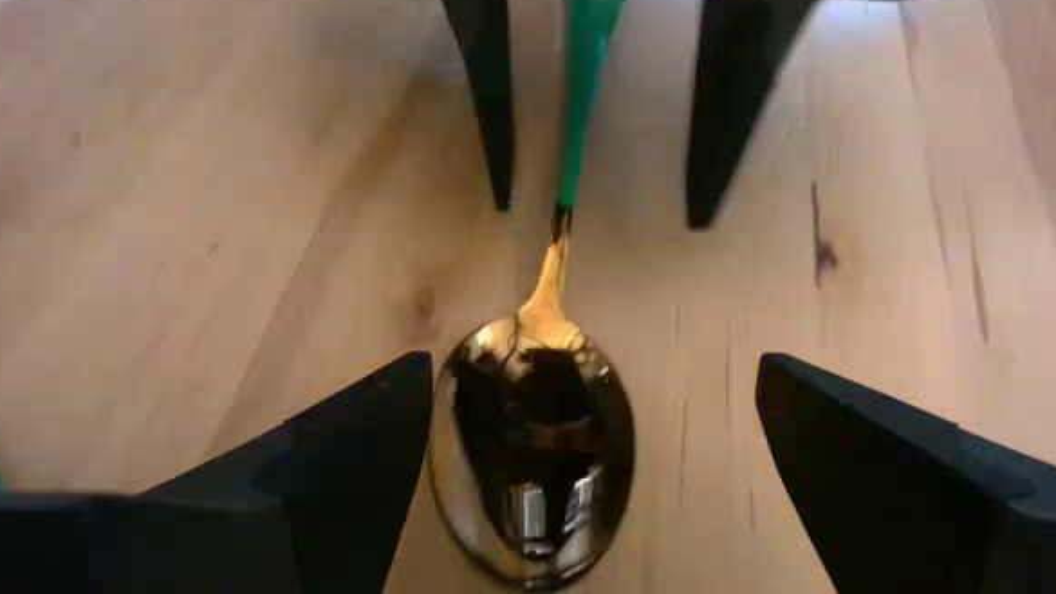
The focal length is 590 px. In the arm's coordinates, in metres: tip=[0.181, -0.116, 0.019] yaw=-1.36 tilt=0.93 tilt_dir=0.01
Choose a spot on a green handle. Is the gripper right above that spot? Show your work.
Green handle: pixel (580, 69)
Where the gripper would land: (548, 412)
Gap right in the picture ≈ 0.010 m
Gap up in the picture ≈ 0.105 m
Picture right, in the arm's axes = (cos(yaw), sin(yaw)) = (cos(-1.36), sin(-1.36)) = (0.209, -0.978)
Picture up, in the arm's axes = (-sin(yaw), cos(yaw)) = (0.978, 0.209)
Move = gap right * picture right + gap up * picture up = 0.010 * (0.209, -0.978) + 0.105 * (0.978, 0.209) = (0.105, 0.012) m
Goal = tip + move = (0.181, -0.116) + (0.105, 0.012) = (0.286, -0.104) m
Length of the move = sqrt(0.105^2 + 0.012^2) = 0.106 m
Lined up (within 0.02 m)? 0.106 >= 0.02, so no
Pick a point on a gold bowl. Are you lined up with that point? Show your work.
Gold bowl: pixel (531, 441)
Where the gripper would land: (548, 412)
Gap right in the picture ≈ -0.003 m
Gap up in the picture ≈ -0.006 m
Picture right, in the arm's axes = (cos(yaw), sin(yaw)) = (cos(-1.36), sin(-1.36)) = (0.209, -0.978)
Picture up, in the arm's axes = (-sin(yaw), cos(yaw)) = (0.978, 0.209)
Move = gap right * picture right + gap up * picture up = -0.003 * (0.209, -0.978) + (-0.006) * (0.978, 0.209) = (-0.006, 0.002) m
Goal = tip + move = (0.181, -0.116) + (-0.006, 0.002) = (0.175, -0.114) m
Length of the move = sqrt((-0.006)^2 + 0.002^2) = 0.006 m
Lined up (within 0.02 m)? 0.006 < 0.02, so yes
